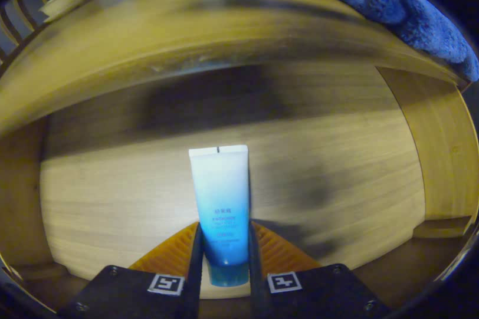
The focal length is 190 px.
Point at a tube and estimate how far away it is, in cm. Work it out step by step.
Pixel: (222, 199)
Opposite edges: (199, 219), (250, 214)
Size in the image = √((250 − 199)² + (219 − 214)²) = 51 px
True size ≈ 3.6 cm
Distance = focal length × true size / size in the image = 190 × 3.6 / 51 = 13.4 cm
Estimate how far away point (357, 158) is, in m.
0.171
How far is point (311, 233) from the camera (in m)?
0.152
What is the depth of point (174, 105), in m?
0.197
